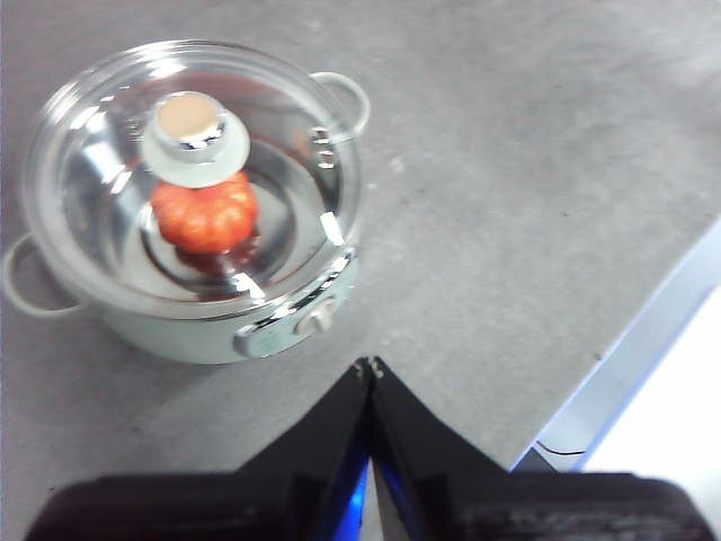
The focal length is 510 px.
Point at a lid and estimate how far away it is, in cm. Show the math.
Pixel: (192, 183)
Edges: (23, 179), (358, 179)
Apparent size = 358 − 23 = 335 px
True size ≈ 24.2 cm
Distance = focal length × true size / apparent size = 510 × 24.2 / 335 = 36.8 cm
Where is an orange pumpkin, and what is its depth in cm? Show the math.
Pixel: (204, 220)
Edges: (158, 221), (257, 209)
Apparent size = √((257 − 158)² + (221 − 209)²) = 100 px
True size ≈ 7.5 cm
Distance = focal length × true size / apparent size = 510 × 7.5 / 100 = 38.2 cm
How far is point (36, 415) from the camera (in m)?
0.44
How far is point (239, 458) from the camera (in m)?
0.45
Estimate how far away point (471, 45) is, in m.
0.66
